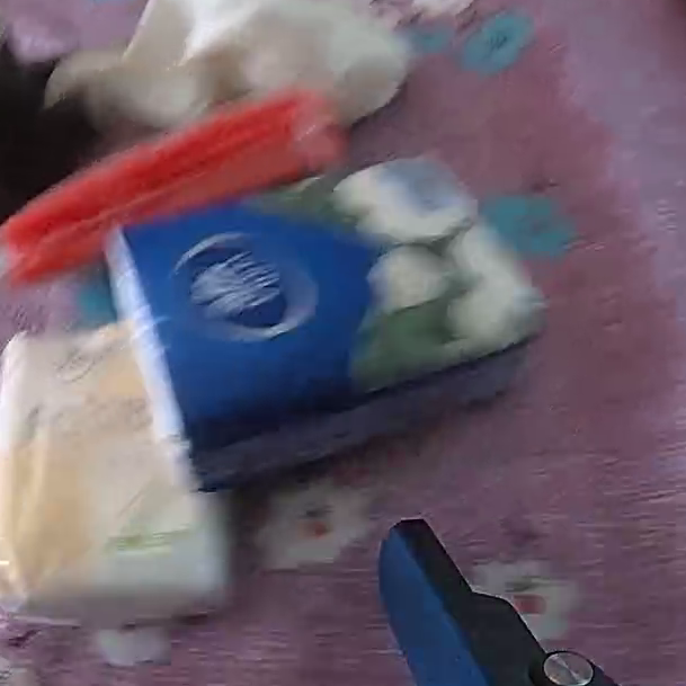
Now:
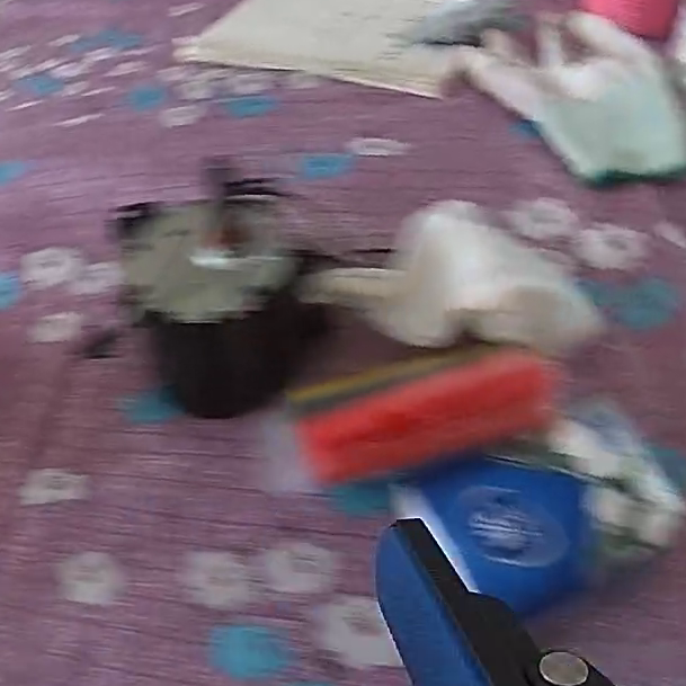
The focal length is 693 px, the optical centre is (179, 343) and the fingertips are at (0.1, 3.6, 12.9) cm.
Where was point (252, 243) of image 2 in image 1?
out of view
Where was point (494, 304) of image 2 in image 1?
[231, 39]
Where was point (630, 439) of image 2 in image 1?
[459, 194]
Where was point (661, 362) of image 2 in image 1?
[514, 103]
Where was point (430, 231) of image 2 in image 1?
out of view
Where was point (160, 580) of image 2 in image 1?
out of view
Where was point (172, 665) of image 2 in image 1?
out of view
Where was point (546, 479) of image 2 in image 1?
[301, 226]
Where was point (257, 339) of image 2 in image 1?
out of view
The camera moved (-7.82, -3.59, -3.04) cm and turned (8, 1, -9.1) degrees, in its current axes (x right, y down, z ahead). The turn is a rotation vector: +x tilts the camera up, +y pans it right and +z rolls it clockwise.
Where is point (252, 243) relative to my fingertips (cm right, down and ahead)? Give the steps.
In image 1: out of view, so can't triangulate
Depth ≈ 22.2 cm
Right of the camera = (x − centre x) × depth / focal length = (252 − 179) × 22.2 / 693 = 2.3 cm
Down from the camera = (y − centre y) × depth / focal length = (243 − 343) × 22.2 / 693 = -3.2 cm
Offset = (right, down, depth) − fingertips = (2.3, -3.2, 22.2) − (0.1, 3.6, 12.9) = (2.2, -6.8, 9.3) cm
Would closing now pinch that exact spot? no
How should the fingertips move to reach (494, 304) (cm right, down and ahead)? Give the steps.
In image 1: (231, 39)
Lens distortion: too large to triangulate
Depth ≈ 20.4 cm
Right of the camera ≈ 10.0 cm
Down from the camera ≈ -1.2 cm
Offset = (right, down, depth) − fingertips = (10.0, -1.2, 20.4) − (0.1, 3.6, 12.9) = (9.9, -4.8, 7.5) cm
Would closing now pinch that exact spot? no
